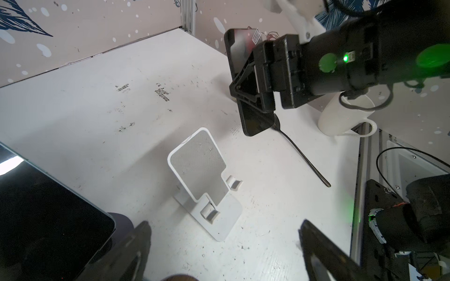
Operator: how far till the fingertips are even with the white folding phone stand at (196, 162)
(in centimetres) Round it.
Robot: That'd be 10 cm.
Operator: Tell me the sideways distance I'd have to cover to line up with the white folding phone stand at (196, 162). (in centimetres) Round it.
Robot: 3 cm left.
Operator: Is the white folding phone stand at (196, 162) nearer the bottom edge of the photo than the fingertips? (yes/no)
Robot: No.
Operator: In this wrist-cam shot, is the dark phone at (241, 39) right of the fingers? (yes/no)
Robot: Yes
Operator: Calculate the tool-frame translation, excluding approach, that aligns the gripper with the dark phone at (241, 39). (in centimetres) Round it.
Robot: It's 3 cm right and 10 cm up.
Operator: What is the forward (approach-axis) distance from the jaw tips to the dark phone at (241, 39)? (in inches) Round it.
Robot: 8 in ahead.
